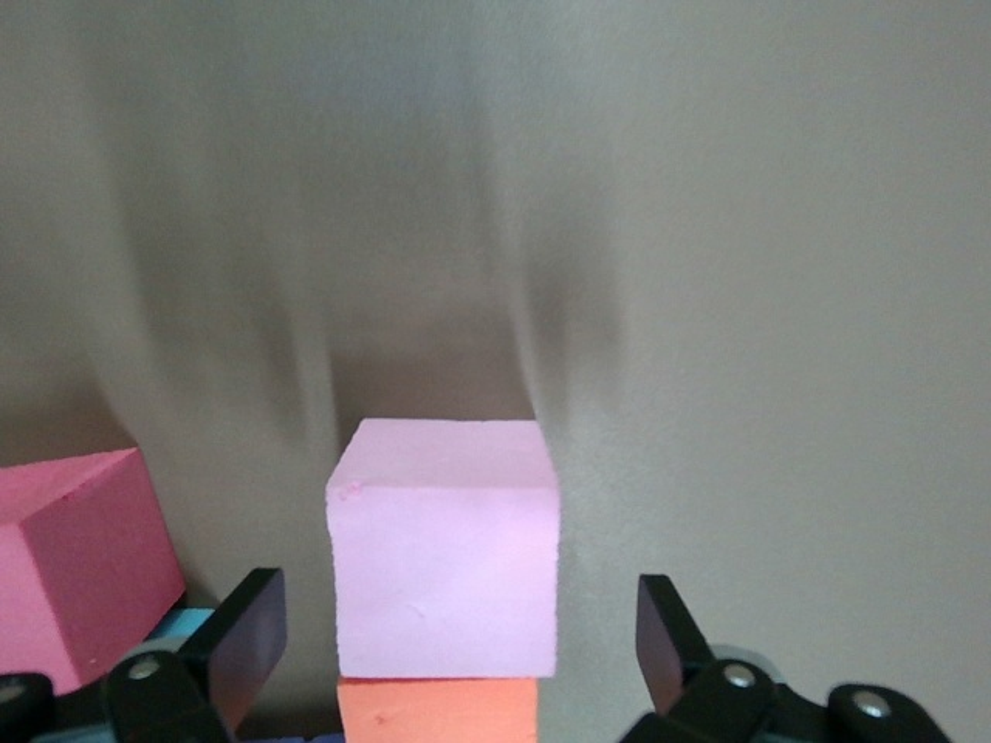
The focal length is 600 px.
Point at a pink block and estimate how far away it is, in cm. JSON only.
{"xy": [442, 506], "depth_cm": 14.9}
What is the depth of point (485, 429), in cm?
20.5
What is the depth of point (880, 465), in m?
0.228
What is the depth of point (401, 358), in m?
0.211
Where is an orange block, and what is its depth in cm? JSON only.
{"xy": [383, 711], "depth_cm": 17.1}
